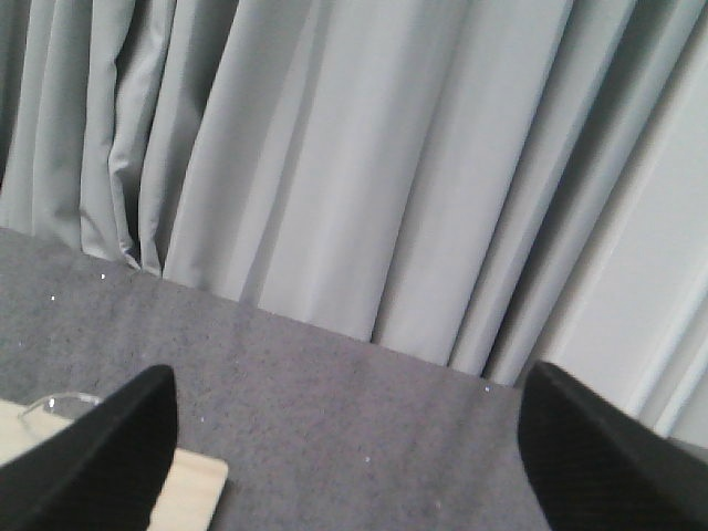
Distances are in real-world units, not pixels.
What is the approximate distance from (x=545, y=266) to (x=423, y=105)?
262 mm

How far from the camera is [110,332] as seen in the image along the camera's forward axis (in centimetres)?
56.7

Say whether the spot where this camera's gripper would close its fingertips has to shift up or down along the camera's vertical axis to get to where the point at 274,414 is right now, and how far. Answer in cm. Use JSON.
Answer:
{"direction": "down", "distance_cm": 12.3}

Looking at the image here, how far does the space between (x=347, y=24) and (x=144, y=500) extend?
62.7cm

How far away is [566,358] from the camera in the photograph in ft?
2.38

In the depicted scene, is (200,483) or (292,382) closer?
(200,483)

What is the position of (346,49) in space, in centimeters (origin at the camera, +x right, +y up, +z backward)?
(-1.3, 24.4, -64.8)

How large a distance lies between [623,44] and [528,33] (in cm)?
12.2

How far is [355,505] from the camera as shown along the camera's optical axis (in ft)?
1.46

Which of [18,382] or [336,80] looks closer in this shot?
[18,382]

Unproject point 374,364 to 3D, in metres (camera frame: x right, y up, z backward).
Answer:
(0.021, -0.138, -0.677)

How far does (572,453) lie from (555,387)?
0.037ft

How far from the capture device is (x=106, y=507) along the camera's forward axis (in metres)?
0.09

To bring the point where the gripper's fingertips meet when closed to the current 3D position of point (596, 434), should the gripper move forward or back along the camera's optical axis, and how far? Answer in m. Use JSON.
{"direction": "back", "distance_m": 0.031}

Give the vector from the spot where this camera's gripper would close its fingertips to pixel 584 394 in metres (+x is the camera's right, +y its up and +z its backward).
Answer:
(0.039, 0.007, 0.021)

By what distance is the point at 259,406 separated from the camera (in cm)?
52.7

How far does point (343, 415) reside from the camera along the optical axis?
55.7 cm

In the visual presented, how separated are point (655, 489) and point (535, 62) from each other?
628 millimetres

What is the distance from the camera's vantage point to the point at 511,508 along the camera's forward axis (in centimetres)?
50.2

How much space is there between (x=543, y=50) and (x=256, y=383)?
0.49m

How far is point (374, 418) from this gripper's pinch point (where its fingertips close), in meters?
0.47

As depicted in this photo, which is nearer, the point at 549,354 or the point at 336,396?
the point at 336,396

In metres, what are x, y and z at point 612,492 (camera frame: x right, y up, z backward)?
(0.038, -0.036, -0.082)

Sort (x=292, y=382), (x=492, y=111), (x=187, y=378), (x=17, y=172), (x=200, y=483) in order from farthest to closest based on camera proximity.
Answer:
(x=17, y=172) > (x=492, y=111) > (x=292, y=382) > (x=187, y=378) > (x=200, y=483)

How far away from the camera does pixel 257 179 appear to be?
708 millimetres

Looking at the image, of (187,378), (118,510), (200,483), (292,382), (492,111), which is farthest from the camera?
(492,111)

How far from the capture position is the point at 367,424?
555mm
